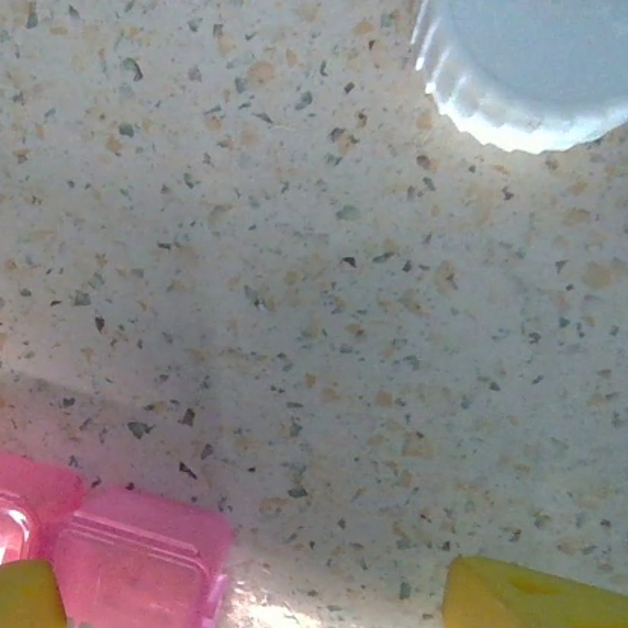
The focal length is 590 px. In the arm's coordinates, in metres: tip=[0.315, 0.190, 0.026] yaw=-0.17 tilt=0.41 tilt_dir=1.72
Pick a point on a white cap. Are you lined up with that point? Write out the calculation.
White cap: at (534, 76)
Where the gripper would land: (261, 548)
Offset right in the picture ≈ 0.041 m
Offset up in the picture ≈ 0.076 m
Picture right, in the arm's axes = (cos(yaw), sin(yaw)) = (cos(-0.17), sin(-0.17)) = (0.986, -0.169)
Picture up, in the arm's axes = (-sin(yaw), cos(yaw)) = (0.169, 0.986)
Move = offset right * picture right + offset up * picture up = 0.041 * (0.986, -0.169) + 0.076 * (0.169, 0.986) = (0.053, 0.068) m
Goal = tip + move = (0.315, 0.190) + (0.053, 0.068) = (0.368, 0.258) m
Distance to move = sqrt(0.053^2 + 0.068^2) = 0.086 m
Lined up (within 0.02 m)? 0.086 >= 0.02, so no
